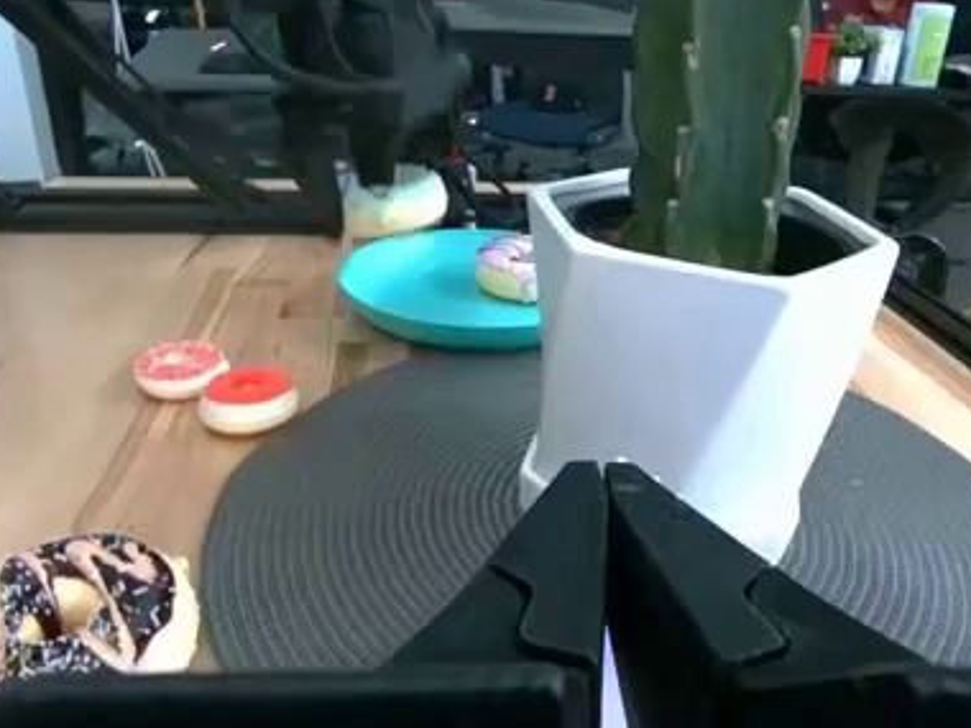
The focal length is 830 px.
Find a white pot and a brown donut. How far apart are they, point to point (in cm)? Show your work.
White pot: at (701, 353), depth ≈ 29.2 cm
Brown donut: at (83, 606), depth ≈ 28.1 cm
Difference in the image plane ≈ 22.9 cm
Depth difference = 29.2 - 28.1 = 1.1 cm
Straight-line distance = sqrt(difference in the image plane^2 + depth difference^2) = sqrt(22.9^2 + 1.1^2) = 22.9 cm
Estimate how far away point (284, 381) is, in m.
0.444
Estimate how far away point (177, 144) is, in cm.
73.6
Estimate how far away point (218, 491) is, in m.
0.387
